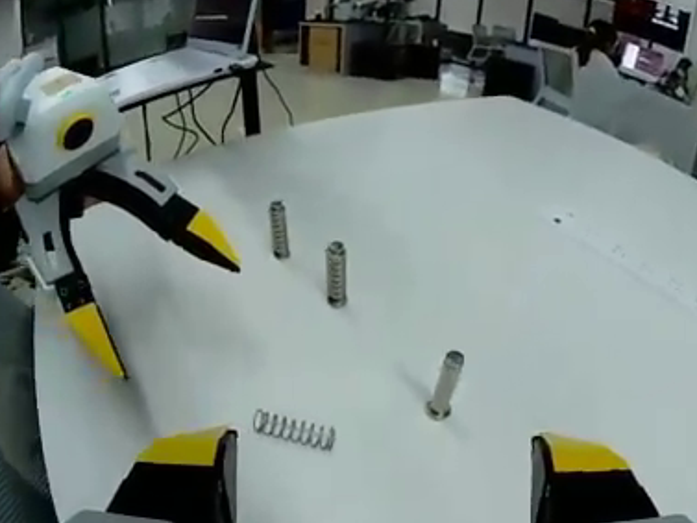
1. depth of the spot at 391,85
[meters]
Roughly 4.249 m.
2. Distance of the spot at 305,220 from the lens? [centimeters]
Roughly 43.6 cm from the viewpoint.
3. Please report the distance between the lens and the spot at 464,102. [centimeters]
Approximately 91.6 cm.
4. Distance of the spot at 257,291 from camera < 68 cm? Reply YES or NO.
YES
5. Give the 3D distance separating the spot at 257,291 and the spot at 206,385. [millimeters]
Straight line: 105 mm.
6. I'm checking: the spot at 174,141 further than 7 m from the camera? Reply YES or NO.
NO
